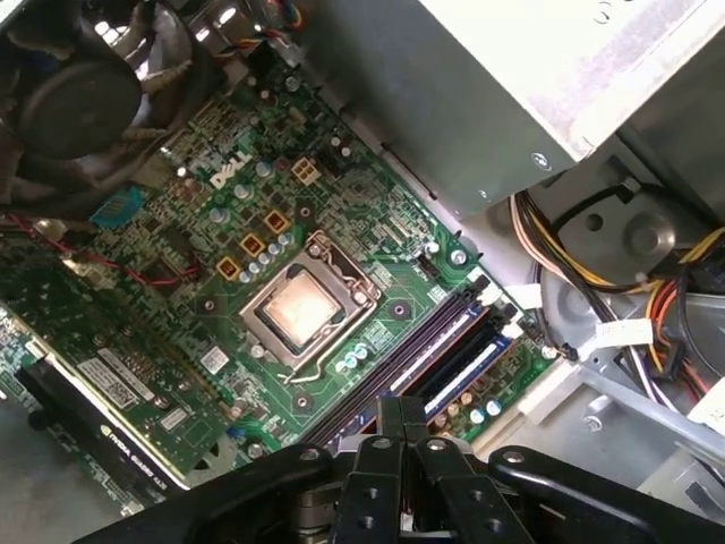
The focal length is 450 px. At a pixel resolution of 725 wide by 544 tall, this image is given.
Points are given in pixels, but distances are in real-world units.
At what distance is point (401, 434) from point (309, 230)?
0.14 m

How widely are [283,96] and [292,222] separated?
69 mm

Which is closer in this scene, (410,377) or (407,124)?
(407,124)

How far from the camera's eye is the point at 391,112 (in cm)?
19.7

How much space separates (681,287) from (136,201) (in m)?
0.27

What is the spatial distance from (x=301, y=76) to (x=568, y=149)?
0.18 metres

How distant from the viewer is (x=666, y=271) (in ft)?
0.70

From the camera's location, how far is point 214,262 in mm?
250

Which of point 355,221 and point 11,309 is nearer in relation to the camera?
point 11,309

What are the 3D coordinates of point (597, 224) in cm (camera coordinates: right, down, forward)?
(13.3, -3.0, 25.3)

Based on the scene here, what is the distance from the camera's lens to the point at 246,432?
25.3 cm

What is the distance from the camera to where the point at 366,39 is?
0.495ft

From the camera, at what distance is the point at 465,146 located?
156 millimetres

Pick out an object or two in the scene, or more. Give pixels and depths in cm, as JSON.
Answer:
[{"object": "bare processor", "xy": [300, 309], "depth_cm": 24.4}]

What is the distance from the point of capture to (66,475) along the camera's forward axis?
0.25 meters

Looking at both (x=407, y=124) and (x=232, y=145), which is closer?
(x=407, y=124)

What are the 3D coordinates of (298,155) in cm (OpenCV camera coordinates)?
(-3.6, -6.7, 24.7)

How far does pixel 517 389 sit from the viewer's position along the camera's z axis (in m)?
0.25
